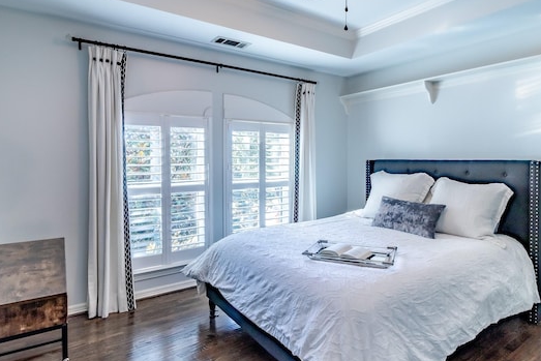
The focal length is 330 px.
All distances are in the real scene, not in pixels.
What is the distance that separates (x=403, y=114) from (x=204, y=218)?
104 inches

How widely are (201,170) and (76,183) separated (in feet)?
3.68

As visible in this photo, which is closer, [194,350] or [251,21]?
[194,350]

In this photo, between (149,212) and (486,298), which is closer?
(486,298)

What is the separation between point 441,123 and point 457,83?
0.44m

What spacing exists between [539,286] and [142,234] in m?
3.42

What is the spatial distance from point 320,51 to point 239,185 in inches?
67.2

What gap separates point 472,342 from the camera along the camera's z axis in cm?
234

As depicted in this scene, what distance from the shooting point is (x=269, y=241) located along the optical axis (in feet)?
8.07

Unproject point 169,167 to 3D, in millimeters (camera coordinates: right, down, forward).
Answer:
(-991, -134, 3196)

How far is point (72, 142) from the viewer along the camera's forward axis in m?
2.80

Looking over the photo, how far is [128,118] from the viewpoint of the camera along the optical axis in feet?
9.82

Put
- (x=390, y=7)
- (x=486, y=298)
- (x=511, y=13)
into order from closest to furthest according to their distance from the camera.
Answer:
(x=486, y=298)
(x=511, y=13)
(x=390, y=7)

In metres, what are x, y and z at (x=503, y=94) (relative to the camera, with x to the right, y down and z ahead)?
(2.17, -0.80, 2.99)

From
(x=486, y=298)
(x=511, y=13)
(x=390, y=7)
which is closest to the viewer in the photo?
(x=486, y=298)

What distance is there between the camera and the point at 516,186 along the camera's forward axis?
2.73 metres

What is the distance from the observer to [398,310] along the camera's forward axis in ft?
5.32

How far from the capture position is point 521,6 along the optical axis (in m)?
2.38

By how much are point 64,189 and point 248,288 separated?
184 cm

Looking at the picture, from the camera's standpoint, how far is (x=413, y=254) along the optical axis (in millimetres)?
2154

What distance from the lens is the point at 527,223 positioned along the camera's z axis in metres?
2.66

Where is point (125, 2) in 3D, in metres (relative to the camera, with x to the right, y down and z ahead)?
(-1.07, -1.32, 2.39)

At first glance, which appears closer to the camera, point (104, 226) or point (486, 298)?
point (486, 298)
